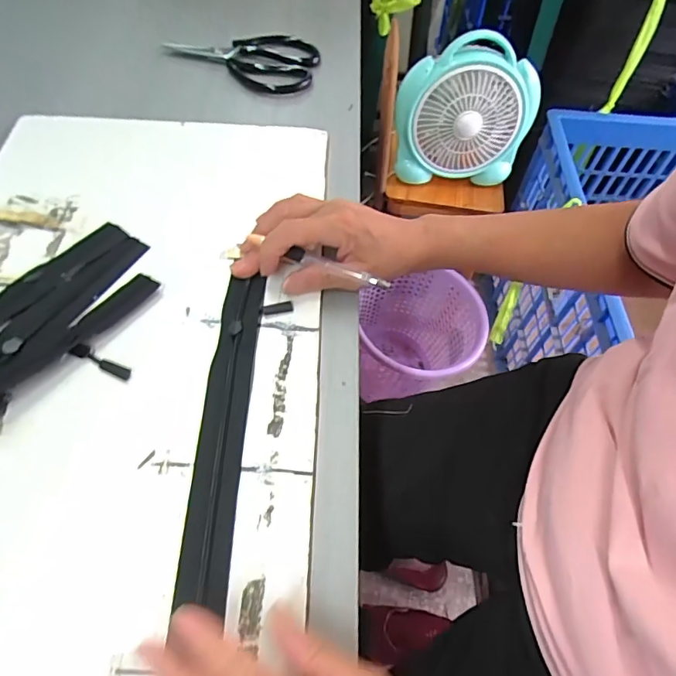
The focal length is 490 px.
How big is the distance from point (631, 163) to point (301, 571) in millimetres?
1120

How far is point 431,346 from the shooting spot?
1.209m

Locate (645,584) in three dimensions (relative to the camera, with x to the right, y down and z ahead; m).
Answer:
(0.164, 0.131, 0.260)

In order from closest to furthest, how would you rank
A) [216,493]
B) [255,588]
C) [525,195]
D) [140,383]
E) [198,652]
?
1. [198,652]
2. [255,588]
3. [216,493]
4. [140,383]
5. [525,195]

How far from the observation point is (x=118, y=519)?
30.6 centimetres

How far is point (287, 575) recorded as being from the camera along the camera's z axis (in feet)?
0.956

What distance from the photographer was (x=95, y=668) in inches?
10.41

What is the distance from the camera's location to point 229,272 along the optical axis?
0.404m

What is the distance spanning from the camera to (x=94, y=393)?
1.133ft

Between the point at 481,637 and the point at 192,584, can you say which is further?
the point at 481,637

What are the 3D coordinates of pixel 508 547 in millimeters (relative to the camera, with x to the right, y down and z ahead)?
(165, 203, 472)

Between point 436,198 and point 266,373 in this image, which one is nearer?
point 266,373

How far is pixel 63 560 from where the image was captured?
0.961ft

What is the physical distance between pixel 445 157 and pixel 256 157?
1.508 ft

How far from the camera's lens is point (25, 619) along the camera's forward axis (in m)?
0.275

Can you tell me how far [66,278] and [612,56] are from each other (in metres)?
1.291

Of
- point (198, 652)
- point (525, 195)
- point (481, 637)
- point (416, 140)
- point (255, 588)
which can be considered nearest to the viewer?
point (198, 652)

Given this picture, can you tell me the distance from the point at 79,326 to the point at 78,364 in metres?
0.036

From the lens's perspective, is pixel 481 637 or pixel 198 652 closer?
pixel 198 652

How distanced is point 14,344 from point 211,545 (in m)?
0.204

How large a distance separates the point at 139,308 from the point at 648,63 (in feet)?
3.777

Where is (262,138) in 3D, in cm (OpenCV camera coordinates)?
(-7.9, -21.0, 51.2)

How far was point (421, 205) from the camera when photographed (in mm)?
912
